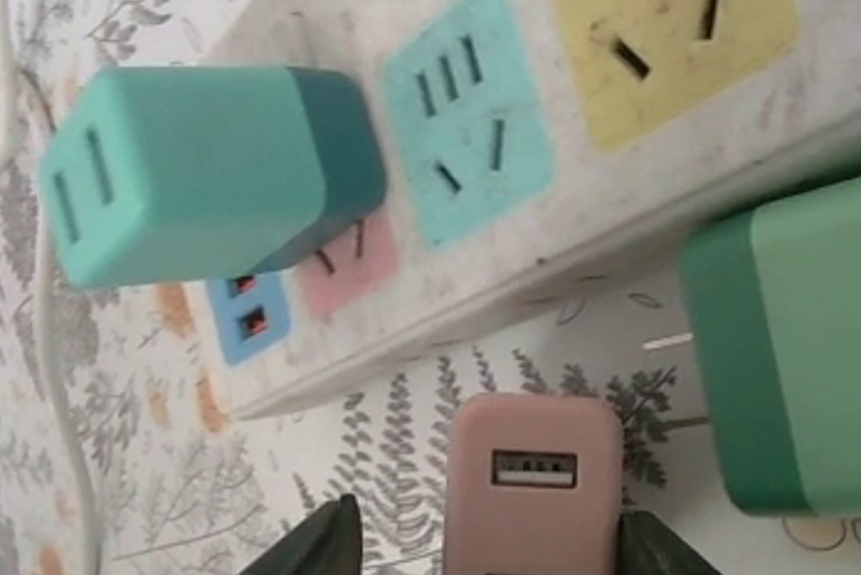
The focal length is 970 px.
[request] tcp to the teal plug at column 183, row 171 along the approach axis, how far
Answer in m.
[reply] The teal plug at column 183, row 171: 0.040 meters.
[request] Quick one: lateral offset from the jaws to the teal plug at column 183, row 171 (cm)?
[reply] 4.6 centimeters to the left, more or less.
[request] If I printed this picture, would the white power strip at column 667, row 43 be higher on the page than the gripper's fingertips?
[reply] Yes.
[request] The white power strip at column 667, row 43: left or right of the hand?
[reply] From what I can see, right.
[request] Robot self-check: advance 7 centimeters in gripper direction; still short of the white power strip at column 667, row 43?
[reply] No.
